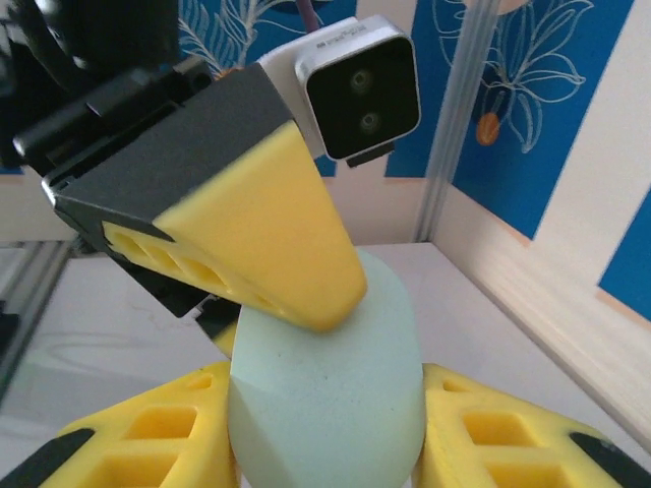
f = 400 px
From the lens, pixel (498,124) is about 0.710 metres away.
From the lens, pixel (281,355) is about 0.079 metres away.
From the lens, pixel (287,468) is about 0.068 metres away.
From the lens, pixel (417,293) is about 0.703 metres away.
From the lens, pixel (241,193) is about 0.068 metres away.
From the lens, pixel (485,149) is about 0.743 metres away.
